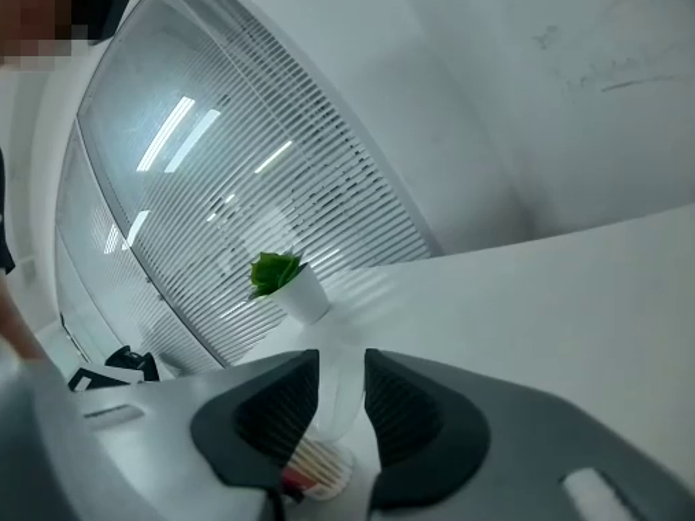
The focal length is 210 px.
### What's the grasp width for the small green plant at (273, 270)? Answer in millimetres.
84mm

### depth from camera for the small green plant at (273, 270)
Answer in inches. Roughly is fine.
15in

